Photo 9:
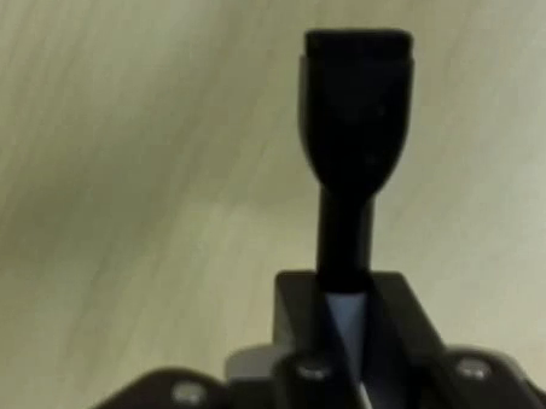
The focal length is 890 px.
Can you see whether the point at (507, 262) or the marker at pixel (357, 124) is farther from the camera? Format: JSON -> {"estimate": "point at (507, 262)"}
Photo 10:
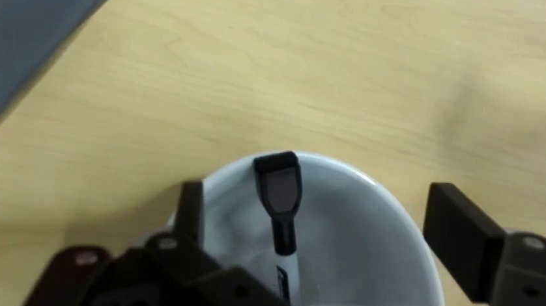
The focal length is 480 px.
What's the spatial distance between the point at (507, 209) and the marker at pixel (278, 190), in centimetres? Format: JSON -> {"estimate_cm": 21.4}
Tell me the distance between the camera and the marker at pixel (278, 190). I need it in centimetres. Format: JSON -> {"estimate_cm": 19.3}
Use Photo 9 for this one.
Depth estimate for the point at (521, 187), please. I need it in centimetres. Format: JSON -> {"estimate_cm": 28.1}
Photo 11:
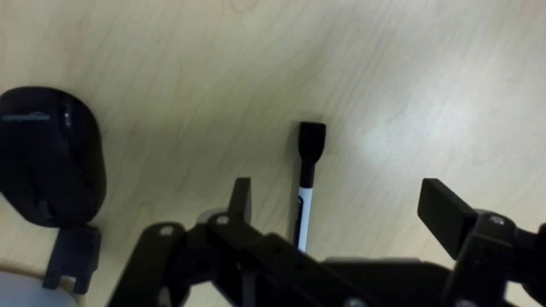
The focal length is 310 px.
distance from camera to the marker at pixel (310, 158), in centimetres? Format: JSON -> {"estimate_cm": 22.3}
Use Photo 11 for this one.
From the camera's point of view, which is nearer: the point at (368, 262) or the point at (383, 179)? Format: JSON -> {"estimate": "point at (368, 262)"}
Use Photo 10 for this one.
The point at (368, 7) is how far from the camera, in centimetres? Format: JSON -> {"estimate_cm": 37.1}
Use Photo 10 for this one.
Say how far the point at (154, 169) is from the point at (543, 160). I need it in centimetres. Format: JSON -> {"estimate_cm": 27.6}
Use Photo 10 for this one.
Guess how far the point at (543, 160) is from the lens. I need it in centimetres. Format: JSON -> {"estimate_cm": 36.3}
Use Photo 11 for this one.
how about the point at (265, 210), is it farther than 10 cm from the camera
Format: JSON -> {"estimate": true}
